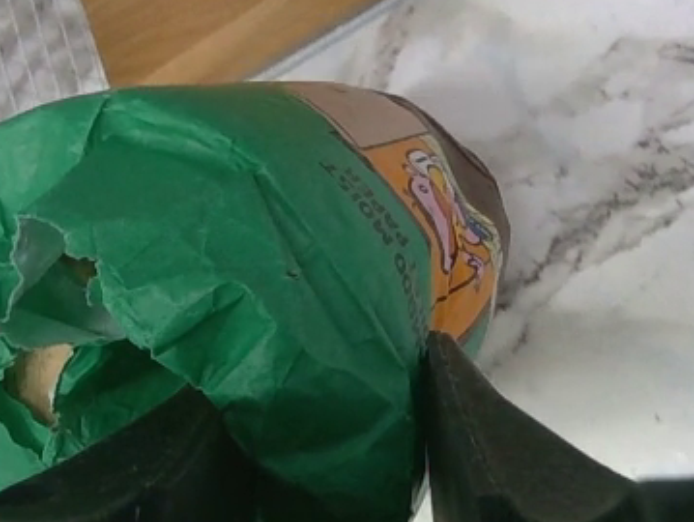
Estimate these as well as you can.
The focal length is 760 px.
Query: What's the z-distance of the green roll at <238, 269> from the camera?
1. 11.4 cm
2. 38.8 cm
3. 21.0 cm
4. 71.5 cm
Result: 1
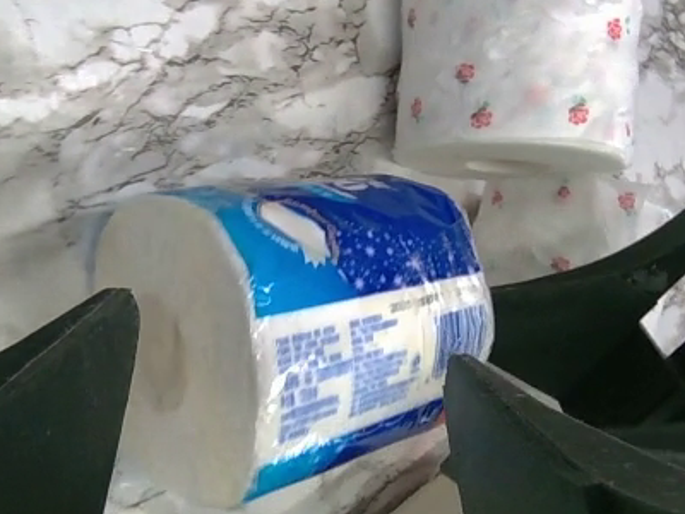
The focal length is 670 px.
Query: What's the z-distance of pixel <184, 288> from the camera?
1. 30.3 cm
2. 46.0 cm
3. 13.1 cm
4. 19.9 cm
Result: 4
